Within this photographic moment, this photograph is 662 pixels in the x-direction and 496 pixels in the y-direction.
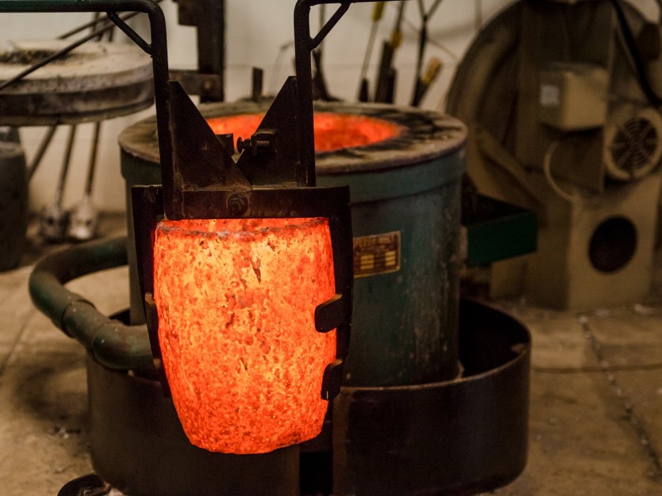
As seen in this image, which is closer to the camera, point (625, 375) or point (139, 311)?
point (139, 311)

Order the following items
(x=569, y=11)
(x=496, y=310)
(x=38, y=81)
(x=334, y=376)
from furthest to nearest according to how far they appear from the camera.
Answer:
(x=569, y=11), (x=496, y=310), (x=38, y=81), (x=334, y=376)

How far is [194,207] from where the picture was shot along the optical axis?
1413mm

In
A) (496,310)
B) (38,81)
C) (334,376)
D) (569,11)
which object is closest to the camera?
(334,376)

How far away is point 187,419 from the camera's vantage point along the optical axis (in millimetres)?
1479

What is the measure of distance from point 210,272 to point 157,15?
0.35m

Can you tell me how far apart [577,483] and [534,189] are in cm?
142

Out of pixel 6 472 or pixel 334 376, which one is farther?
pixel 6 472

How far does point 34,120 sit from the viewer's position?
8.22 feet

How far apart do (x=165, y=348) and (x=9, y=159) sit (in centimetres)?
309

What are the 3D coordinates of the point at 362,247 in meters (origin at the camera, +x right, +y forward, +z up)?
(0.07, 2.48, 0.00)

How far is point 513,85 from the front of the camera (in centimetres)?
415

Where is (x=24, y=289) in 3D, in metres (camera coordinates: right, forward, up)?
(-1.16, 4.22, -0.16)

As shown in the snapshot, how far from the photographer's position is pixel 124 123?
5.12 m

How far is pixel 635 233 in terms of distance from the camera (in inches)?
162

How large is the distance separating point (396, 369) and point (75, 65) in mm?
1048

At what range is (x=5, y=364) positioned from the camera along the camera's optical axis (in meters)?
3.52

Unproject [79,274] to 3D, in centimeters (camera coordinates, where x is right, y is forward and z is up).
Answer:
(-68, 301, -7)

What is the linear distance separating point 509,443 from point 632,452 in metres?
0.42

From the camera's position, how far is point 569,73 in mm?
3691

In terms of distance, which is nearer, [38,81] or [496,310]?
[38,81]

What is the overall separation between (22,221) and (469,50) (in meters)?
1.86

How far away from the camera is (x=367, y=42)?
4971 millimetres
